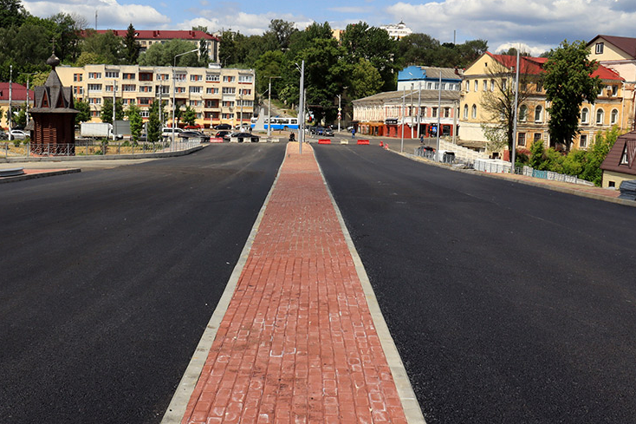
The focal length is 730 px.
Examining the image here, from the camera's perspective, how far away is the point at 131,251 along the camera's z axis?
12538 millimetres

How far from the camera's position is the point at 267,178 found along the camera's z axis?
107 ft

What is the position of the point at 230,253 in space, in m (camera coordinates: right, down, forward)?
(-1.52, 0.72, 12.61)

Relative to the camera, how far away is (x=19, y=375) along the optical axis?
6.22 metres

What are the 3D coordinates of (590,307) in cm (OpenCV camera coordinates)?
(345, 122, 958)

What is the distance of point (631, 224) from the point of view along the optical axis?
62.9ft

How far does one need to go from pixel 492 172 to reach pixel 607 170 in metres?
7.53

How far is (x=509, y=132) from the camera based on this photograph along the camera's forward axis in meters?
77.2

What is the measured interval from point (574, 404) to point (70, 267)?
7577 millimetres

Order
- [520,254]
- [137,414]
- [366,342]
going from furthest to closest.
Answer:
[520,254] > [366,342] > [137,414]

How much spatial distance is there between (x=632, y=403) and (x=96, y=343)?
4948 mm

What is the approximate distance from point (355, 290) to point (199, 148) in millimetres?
65050

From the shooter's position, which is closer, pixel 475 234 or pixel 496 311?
pixel 496 311

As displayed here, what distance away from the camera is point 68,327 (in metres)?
7.75

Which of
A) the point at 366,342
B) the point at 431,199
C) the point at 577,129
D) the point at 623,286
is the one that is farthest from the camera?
the point at 577,129

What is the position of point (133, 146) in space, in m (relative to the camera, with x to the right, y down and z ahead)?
(-15.98, -5.62, 62.34)

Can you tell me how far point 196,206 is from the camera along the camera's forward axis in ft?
65.6

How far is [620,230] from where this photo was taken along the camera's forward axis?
17.7 meters

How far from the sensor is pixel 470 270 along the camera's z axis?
1182cm

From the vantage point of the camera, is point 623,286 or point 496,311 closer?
point 496,311

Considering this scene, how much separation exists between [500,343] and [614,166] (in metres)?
46.8

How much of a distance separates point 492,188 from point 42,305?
25.6m
